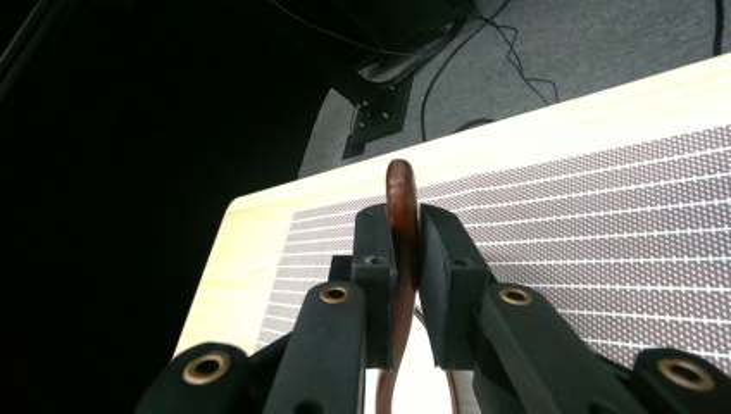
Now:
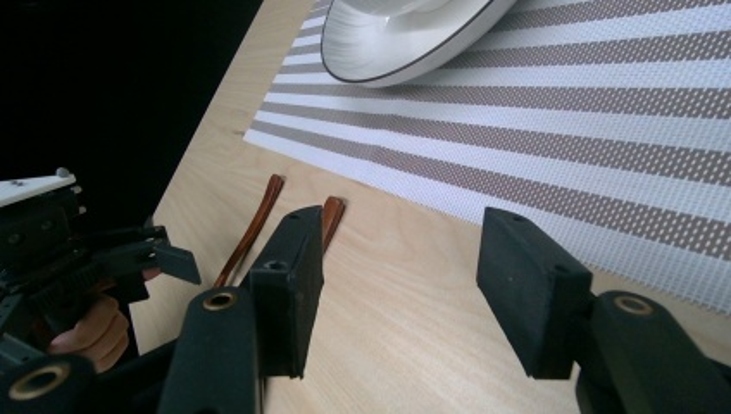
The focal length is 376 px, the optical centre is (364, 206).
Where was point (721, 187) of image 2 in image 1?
out of view
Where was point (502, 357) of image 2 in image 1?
out of view
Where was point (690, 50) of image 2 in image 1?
out of view
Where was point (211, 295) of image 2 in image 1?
on the gripper
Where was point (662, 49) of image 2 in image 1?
out of view
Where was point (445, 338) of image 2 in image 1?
out of view
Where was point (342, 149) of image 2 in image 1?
out of view
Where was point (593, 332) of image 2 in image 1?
on the gripper
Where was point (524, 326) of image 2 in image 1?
on the gripper
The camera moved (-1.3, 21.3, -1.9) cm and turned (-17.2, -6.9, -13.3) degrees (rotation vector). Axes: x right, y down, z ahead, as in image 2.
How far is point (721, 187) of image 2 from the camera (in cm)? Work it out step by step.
Match in image 1: out of view, so can't triangulate
Depth by eye ≈ 11.6 cm
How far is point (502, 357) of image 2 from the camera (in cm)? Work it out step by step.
Match in image 1: out of view, so can't triangulate
Depth by eye ≈ 14.3 cm
